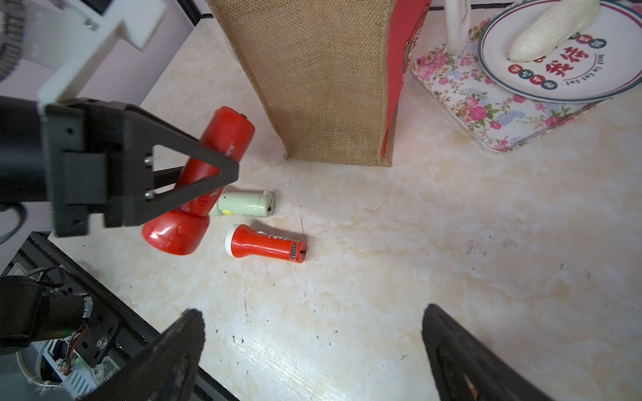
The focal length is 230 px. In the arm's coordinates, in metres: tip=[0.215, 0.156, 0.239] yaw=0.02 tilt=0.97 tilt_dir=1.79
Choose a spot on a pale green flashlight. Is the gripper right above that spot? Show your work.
Pale green flashlight: at (246, 205)
Going straight down, the gripper lands at: (362, 318)
Error right in the picture ≈ -0.165 m
Error up in the picture ≈ 0.149 m
Picture right, in the arm's axes = (cos(yaw), sin(yaw)) = (cos(0.02), sin(0.02)) = (1.000, 0.020)
Picture up, in the arm's axes = (-sin(yaw), cos(yaw)) = (-0.020, 1.000)
Move = error right · picture right + error up · picture up = -0.165 · (1.000, 0.020) + 0.149 · (-0.020, 1.000) = (-0.168, 0.146) m
Target = tip + move = (0.215, 0.156) + (-0.168, 0.146) = (0.047, 0.302) m
Distance to move = √((-0.168)² + 0.146²) = 0.223 m
Lined up (within 0.02 m)? 0.223 ≥ 0.02, so no
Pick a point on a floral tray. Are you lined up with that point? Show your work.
Floral tray: at (462, 90)
Going straight down, the gripper lands at: (362, 318)
Error right in the picture ≈ 0.192 m
Error up in the picture ≈ 0.314 m
Picture right, in the arm's axes = (cos(yaw), sin(yaw)) = (cos(0.02), sin(0.02)) = (1.000, 0.020)
Picture up, in the arm's axes = (-sin(yaw), cos(yaw)) = (-0.020, 1.000)
Move = error right · picture right + error up · picture up = 0.192 · (1.000, 0.020) + 0.314 · (-0.020, 1.000) = (0.186, 0.318) m
Target = tip + move = (0.215, 0.156) + (0.186, 0.318) = (0.401, 0.474) m
Distance to move = √(0.186² + 0.318²) = 0.368 m
Lined up (within 0.02 m)? 0.368 ≥ 0.02, so no
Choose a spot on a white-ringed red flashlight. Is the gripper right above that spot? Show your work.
White-ringed red flashlight: at (264, 246)
Going straight down, the gripper lands at: (362, 318)
Error right in the picture ≈ -0.127 m
Error up in the picture ≈ 0.085 m
Picture right, in the arm's axes = (cos(yaw), sin(yaw)) = (cos(0.02), sin(0.02)) = (1.000, 0.020)
Picture up, in the arm's axes = (-sin(yaw), cos(yaw)) = (-0.020, 1.000)
Move = error right · picture right + error up · picture up = -0.127 · (1.000, 0.020) + 0.085 · (-0.020, 1.000) = (-0.129, 0.082) m
Target = tip + move = (0.215, 0.156) + (-0.129, 0.082) = (0.086, 0.238) m
Distance to move = √((-0.129)² + 0.082²) = 0.153 m
Lined up (within 0.02 m)? 0.153 ≥ 0.02, so no
